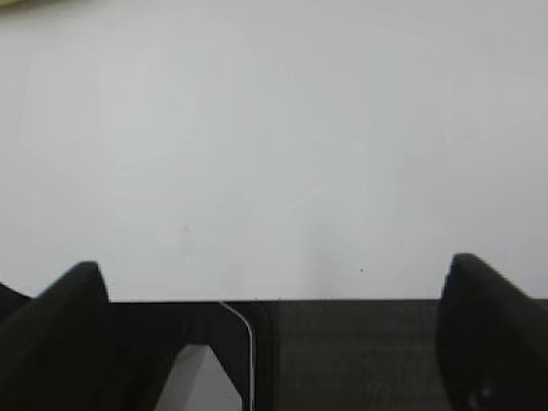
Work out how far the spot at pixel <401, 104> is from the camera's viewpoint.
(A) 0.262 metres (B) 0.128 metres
A
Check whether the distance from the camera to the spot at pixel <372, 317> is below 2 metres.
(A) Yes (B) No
A
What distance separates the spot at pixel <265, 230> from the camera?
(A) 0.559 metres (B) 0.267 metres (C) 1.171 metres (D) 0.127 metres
B
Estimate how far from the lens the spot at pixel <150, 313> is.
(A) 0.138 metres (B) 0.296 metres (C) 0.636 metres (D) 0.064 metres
B
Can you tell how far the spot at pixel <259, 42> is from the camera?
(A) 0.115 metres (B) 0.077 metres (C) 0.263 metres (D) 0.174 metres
C
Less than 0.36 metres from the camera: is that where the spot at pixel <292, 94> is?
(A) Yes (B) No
A
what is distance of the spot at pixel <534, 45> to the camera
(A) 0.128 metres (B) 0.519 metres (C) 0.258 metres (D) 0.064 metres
C
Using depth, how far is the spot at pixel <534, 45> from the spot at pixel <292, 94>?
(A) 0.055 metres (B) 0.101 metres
B
